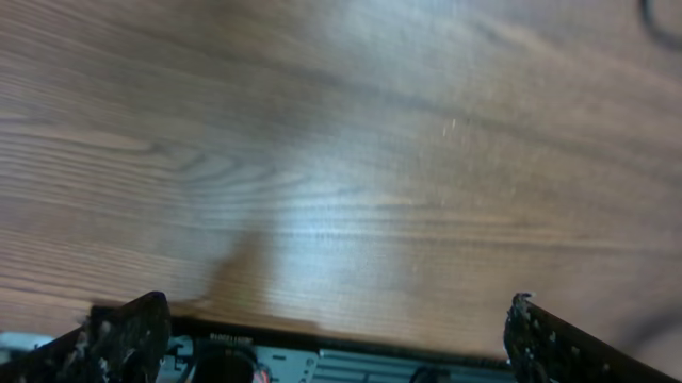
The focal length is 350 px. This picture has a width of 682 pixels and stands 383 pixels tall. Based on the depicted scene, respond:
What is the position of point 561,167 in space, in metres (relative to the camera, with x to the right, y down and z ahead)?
(0.207, -0.023, 0.326)

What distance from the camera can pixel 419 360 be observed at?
43.1 cm

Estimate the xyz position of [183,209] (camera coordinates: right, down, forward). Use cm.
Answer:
(-14.7, 1.6, 32.1)

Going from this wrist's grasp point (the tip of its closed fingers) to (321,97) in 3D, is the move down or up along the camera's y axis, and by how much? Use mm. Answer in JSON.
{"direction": "up", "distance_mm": 111}

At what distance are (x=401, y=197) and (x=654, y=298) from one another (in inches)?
14.22

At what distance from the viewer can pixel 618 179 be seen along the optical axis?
0.336 metres

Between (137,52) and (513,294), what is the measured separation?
17.38 inches

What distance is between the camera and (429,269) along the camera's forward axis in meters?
0.375

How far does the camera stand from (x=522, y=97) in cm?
29.1

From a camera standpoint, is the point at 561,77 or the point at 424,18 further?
the point at 561,77

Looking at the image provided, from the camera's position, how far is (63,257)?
13.31 inches

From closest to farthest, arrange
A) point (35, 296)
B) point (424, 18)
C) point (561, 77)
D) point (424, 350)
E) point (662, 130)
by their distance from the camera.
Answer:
1. point (424, 18)
2. point (561, 77)
3. point (662, 130)
4. point (35, 296)
5. point (424, 350)

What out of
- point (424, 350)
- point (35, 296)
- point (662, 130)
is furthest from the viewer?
point (424, 350)

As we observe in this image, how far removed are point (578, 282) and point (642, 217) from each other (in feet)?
0.317

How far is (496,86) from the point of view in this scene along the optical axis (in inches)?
11.27

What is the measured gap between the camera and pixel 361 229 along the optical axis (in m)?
0.346

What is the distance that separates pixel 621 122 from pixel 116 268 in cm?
50.2

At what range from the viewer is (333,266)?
0.365 m

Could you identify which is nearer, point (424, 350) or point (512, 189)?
point (512, 189)

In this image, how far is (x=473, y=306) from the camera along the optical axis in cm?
40.7

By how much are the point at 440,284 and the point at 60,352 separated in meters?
0.371

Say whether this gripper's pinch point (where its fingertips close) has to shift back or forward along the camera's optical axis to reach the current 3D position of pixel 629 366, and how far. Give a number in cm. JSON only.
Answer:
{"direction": "back", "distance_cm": 3.5}

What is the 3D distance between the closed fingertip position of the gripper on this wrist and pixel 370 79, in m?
0.221

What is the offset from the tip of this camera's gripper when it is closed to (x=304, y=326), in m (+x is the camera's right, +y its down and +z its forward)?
(-0.044, 0.123, 0.309)

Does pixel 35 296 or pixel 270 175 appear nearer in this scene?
pixel 270 175

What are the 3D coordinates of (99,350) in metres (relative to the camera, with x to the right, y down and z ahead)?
(-0.048, 0.032, 0.068)

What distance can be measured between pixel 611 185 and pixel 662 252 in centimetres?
12.8
